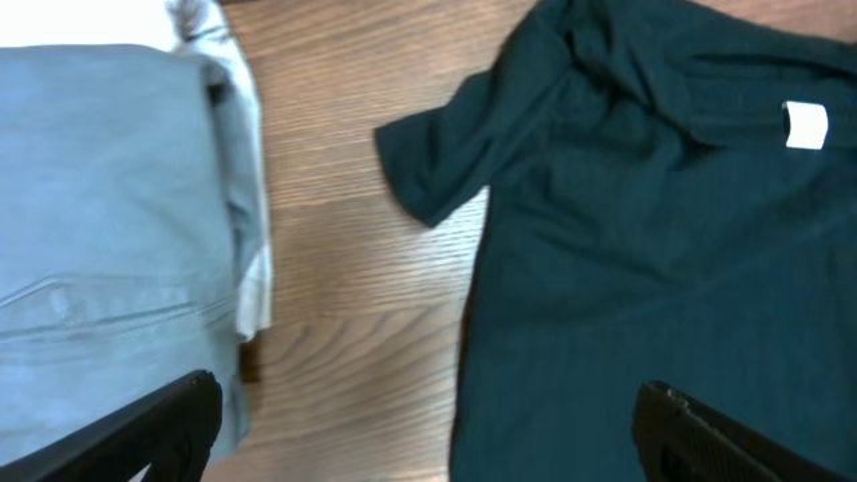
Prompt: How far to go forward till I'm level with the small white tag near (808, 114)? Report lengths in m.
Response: 0.269 m

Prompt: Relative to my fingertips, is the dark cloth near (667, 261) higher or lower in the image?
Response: higher

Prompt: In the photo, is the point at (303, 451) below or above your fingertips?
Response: below

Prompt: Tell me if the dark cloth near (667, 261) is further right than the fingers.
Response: yes

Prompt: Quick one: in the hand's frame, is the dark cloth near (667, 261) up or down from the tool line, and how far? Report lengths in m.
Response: down by 0.088 m

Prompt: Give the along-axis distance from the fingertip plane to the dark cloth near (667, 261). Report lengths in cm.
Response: 22.2 cm

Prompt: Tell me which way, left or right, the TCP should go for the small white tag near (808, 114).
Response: right

